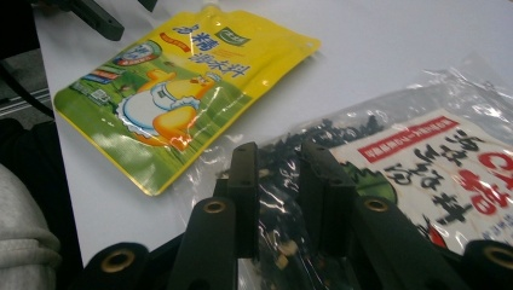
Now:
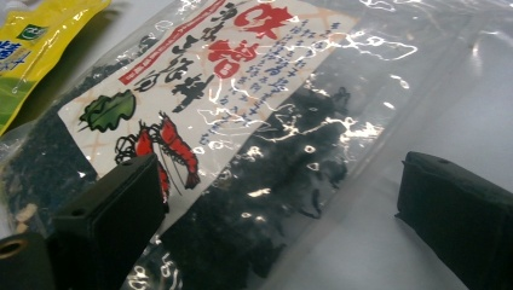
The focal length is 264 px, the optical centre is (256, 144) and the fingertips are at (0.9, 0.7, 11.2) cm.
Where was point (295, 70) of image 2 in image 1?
out of view
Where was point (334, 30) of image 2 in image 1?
out of view
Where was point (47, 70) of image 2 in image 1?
[261, 93]
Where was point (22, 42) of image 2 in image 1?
[220, 42]
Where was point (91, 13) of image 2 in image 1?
[301, 55]
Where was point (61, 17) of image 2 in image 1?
[257, 35]
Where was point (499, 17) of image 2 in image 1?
out of view
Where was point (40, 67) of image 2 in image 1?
[255, 86]
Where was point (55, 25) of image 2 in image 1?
[259, 46]
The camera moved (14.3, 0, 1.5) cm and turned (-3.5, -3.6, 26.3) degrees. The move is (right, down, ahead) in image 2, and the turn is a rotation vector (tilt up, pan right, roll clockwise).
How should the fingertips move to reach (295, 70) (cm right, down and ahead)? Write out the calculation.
Same point in image 1: out of view, so can't triangulate
Depth ≈ 12.1 cm
Right of the camera = (x - centre x) · depth / focal length = (295 - 256) · 12.1 / 264 = 1.8 cm
Down from the camera = (y - centre y) · depth / focal length = (70 - 144) · 12.1 / 264 = -3.4 cm
From the fingertips = (right, down, depth) - fingertips = (1.8, -3.4, 12.1) - (0.9, 0.7, 11.2) = (0.9, -4.1, 0.9) cm
Would closing now pinch that exact spot? no
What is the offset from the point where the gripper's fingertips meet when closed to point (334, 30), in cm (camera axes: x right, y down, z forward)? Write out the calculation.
Same point in image 1: out of view, so can't triangulate
Depth ≈ 13.2 cm
Right of the camera = (x - centre x) · depth / focal length = (334 - 256) · 13.2 / 264 = 3.9 cm
Down from the camera = (y - centre y) · depth / focal length = (30 - 144) · 13.2 / 264 = -5.7 cm
From the fingertips = (right, down, depth) - fingertips = (3.9, -5.7, 13.2) - (0.9, 0.7, 11.2) = (3.0, -6.4, 2.0) cm
Would closing now pinch that exact spot? no
